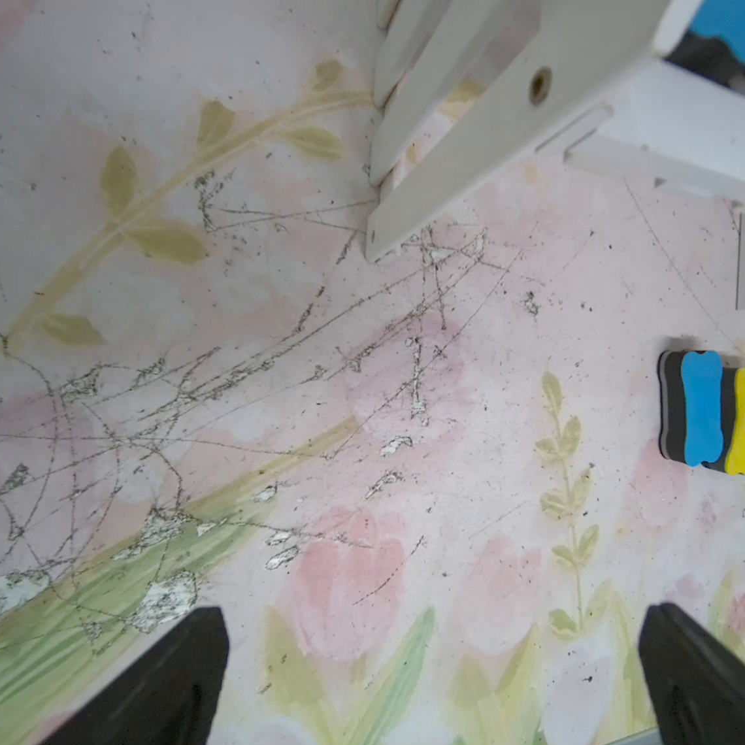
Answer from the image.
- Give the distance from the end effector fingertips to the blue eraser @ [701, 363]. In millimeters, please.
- 273 mm
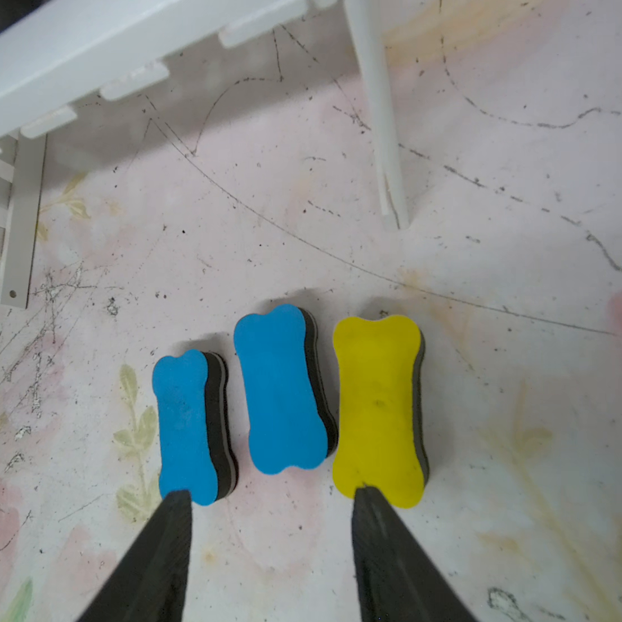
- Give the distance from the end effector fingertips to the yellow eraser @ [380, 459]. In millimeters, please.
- 74 mm
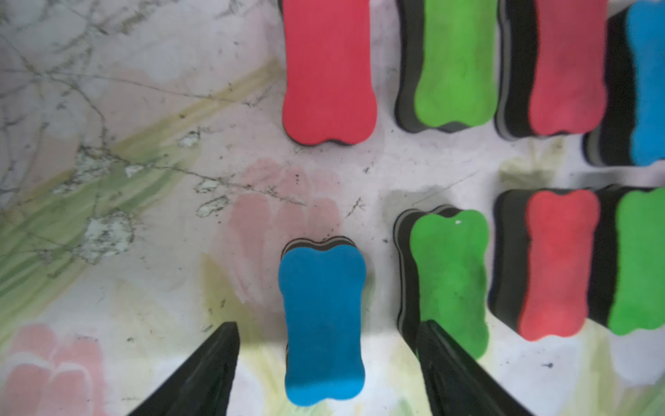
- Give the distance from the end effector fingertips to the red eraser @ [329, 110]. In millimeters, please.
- 85 mm
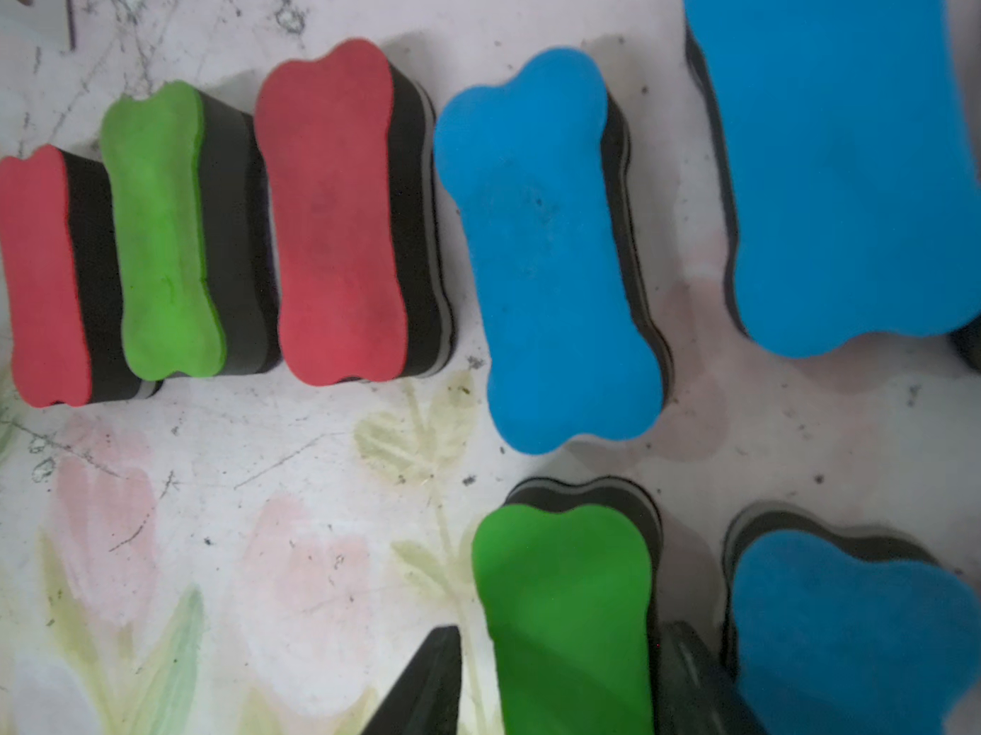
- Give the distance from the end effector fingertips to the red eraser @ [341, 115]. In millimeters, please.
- 117 mm
